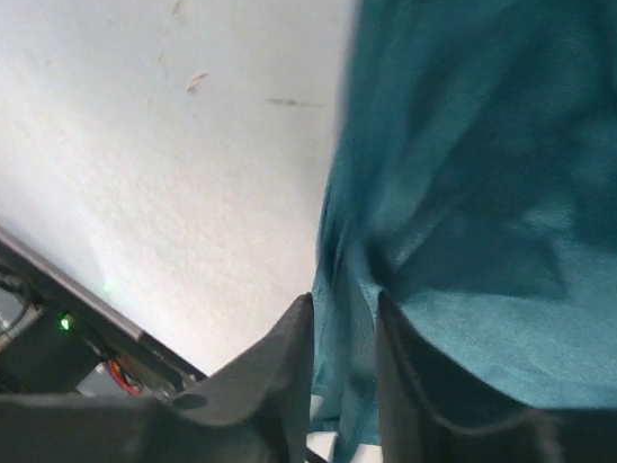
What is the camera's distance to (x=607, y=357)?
0.113 meters

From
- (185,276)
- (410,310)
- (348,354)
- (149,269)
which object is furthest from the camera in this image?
(149,269)

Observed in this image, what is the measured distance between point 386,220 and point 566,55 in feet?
0.197

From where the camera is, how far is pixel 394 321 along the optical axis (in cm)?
12.1

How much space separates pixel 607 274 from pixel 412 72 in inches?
2.31

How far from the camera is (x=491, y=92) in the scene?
0.089m

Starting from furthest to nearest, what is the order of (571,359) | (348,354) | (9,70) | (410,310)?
(9,70) > (348,354) > (410,310) > (571,359)

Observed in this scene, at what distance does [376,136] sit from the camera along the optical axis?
111mm

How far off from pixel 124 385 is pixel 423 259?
16.12 inches

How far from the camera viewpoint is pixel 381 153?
11.4 cm

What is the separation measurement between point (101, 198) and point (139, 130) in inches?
2.88

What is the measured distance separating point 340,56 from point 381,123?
16mm

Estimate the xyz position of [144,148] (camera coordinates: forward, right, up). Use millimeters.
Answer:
(178, -57, 29)

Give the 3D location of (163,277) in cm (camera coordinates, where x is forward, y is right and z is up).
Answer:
(25.6, -7.4, -2.4)

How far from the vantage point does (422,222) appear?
11.9 cm

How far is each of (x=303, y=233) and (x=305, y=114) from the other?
0.151 ft

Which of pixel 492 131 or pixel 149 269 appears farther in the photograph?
pixel 149 269

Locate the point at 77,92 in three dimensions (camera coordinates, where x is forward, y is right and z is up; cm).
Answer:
(18.0, -8.1, 4.9)

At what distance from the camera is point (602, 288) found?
100 millimetres

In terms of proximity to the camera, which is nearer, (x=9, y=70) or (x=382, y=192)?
(x=382, y=192)

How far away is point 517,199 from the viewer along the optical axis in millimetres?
99

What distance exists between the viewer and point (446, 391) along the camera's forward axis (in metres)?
0.084

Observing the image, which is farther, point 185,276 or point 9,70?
point 185,276
